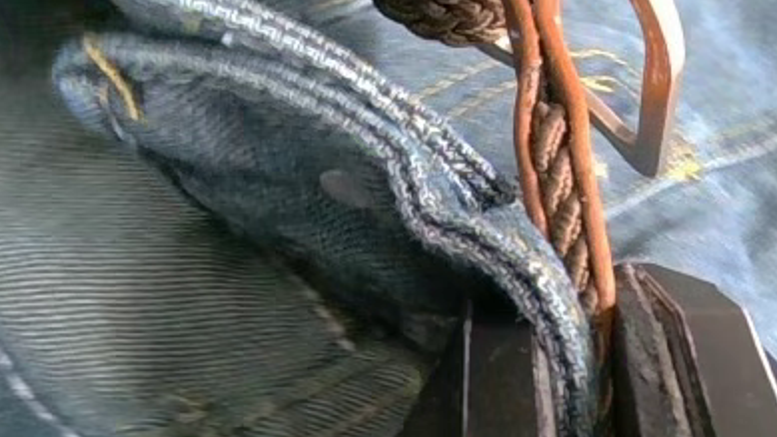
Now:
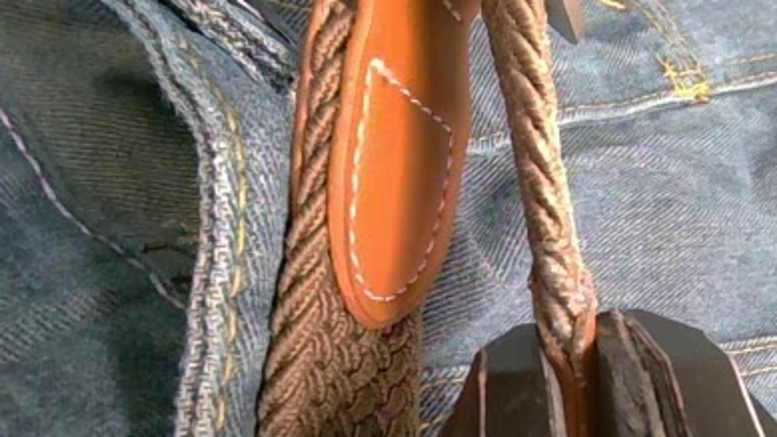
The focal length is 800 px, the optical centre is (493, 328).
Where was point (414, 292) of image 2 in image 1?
out of view
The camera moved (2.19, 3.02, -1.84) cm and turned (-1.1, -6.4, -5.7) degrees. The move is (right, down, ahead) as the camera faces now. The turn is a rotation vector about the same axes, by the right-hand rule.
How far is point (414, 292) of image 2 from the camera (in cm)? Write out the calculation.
Same point in image 1: out of view, so can't triangulate
Depth by eye ≈ 11.4 cm
